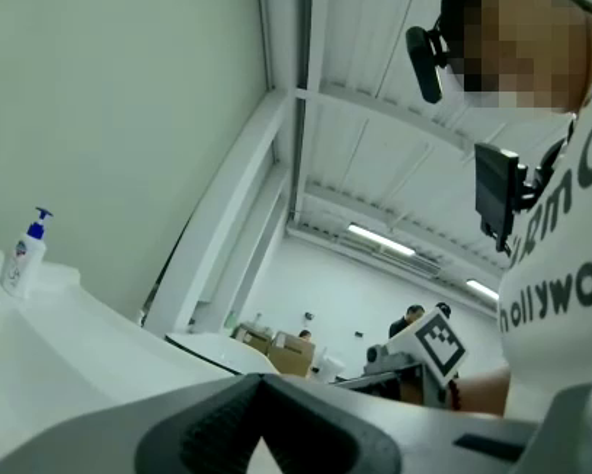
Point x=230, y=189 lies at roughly 1.4 metres from the camera.
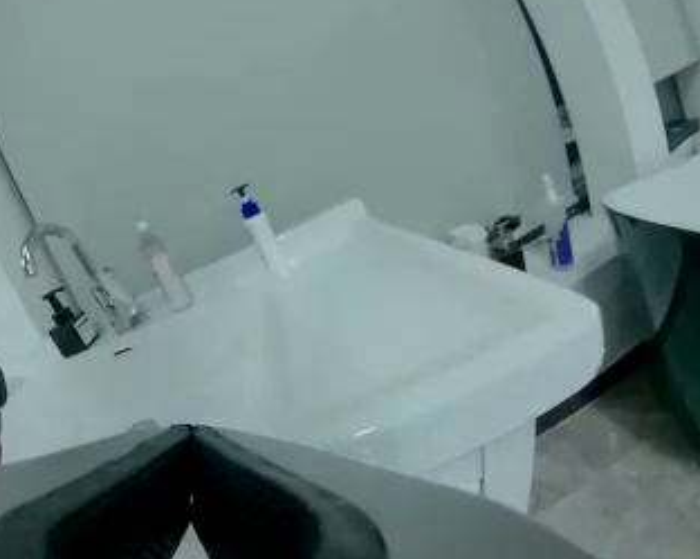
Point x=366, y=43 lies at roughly 0.8 metres from the camera.
